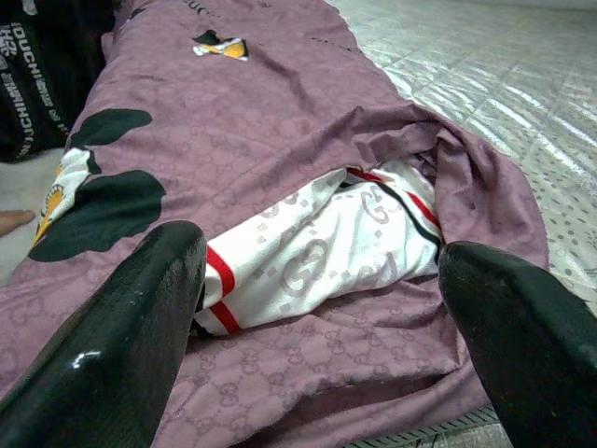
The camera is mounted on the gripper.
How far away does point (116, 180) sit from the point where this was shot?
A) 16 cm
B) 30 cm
B
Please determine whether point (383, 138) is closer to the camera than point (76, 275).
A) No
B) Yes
A
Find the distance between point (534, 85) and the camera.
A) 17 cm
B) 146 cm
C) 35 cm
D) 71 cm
D
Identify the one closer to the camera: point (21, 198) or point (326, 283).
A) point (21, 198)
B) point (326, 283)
B
